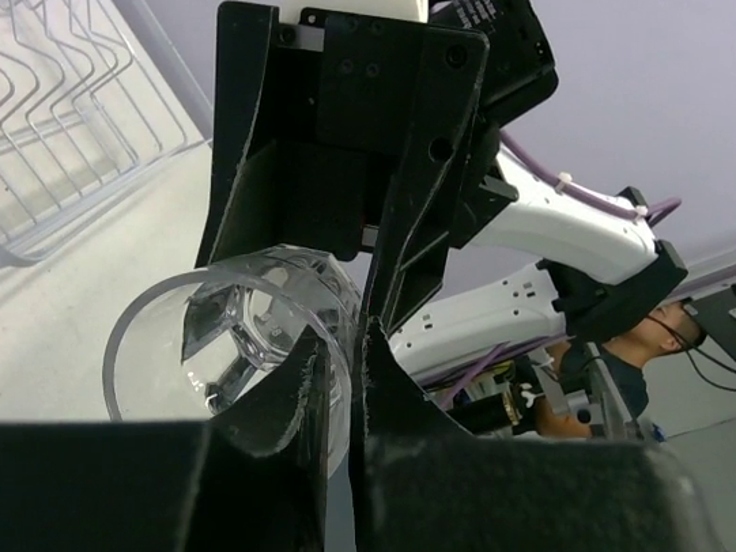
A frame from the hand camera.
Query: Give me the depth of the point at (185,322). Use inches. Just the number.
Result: 6.1
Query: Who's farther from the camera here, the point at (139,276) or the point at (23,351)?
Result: point at (139,276)
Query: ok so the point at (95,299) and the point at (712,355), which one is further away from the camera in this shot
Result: point at (712,355)
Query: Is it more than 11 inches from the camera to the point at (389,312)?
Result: nope
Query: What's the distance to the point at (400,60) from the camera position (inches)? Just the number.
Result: 7.5
